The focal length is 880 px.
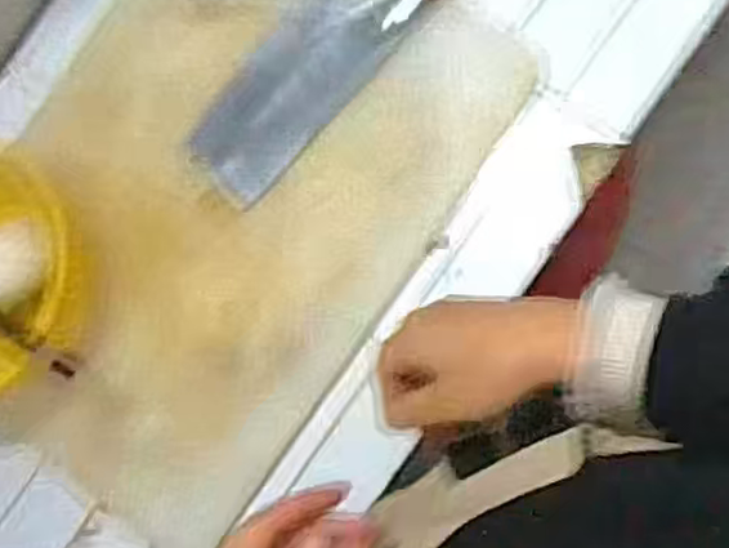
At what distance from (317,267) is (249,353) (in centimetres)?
8.7

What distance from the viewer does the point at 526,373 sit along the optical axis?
0.414 metres

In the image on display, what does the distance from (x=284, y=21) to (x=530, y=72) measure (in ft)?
0.656

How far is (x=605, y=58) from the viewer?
26.35 inches

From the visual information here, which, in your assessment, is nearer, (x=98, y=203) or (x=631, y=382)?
(x=631, y=382)

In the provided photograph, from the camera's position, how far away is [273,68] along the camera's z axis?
70.4 cm

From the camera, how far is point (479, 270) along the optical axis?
67.5 cm

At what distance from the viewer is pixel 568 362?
39.4 centimetres

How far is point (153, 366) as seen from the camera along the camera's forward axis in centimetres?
72.2

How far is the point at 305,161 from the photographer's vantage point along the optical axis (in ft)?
2.299

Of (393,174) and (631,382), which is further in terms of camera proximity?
(393,174)

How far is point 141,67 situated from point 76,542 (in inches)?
15.28

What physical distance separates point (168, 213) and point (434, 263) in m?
0.216

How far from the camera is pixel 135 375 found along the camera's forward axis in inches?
28.58

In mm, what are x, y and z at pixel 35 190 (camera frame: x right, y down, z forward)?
(-250, -64, 688)

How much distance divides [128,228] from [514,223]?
0.306m

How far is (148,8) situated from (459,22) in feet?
0.839

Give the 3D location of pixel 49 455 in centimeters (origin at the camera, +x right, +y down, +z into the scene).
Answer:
(-25.5, 14.7, 73.8)

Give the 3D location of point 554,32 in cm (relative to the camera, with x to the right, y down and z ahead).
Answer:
(15.0, -19.0, 67.9)

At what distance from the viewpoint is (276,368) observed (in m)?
0.697
